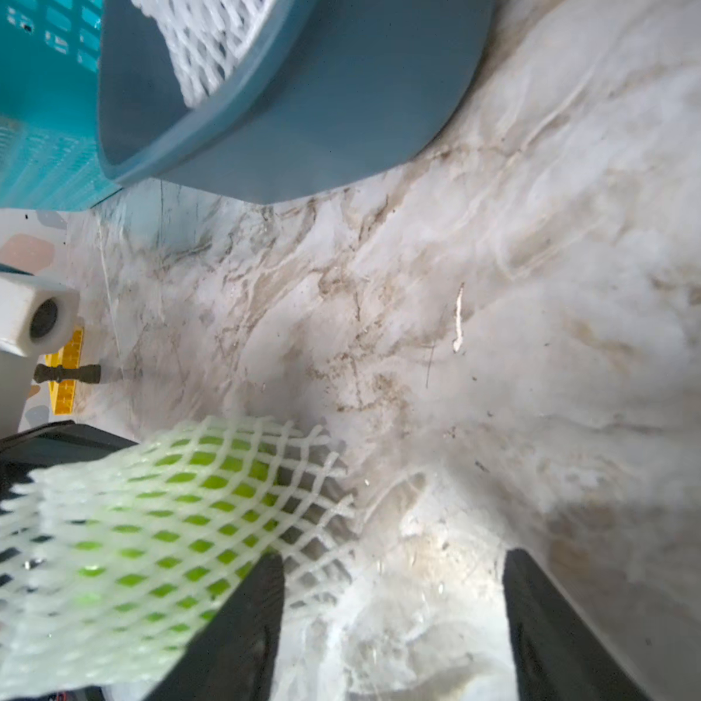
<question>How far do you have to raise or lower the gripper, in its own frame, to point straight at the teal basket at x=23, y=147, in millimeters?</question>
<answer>Up by 83 millimetres</answer>
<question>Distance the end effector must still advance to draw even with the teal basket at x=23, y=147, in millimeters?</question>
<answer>188 millimetres</answer>
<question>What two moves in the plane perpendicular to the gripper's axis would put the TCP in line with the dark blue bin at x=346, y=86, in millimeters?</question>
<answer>Left by 13 millimetres, up by 98 millimetres</answer>
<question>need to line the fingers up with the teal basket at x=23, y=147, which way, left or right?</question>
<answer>Left</answer>
